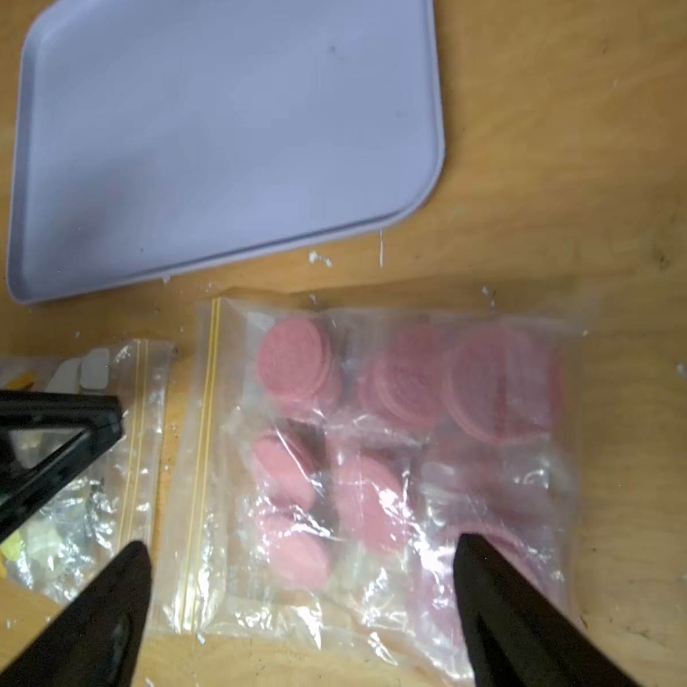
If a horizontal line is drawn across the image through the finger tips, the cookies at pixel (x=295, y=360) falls above it.
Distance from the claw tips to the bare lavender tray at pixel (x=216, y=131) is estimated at 0.263 metres.
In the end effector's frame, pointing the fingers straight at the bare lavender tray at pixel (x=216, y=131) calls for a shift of 0.058 metres to the left and 0.090 metres up.
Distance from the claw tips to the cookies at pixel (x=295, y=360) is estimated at 0.111 metres.
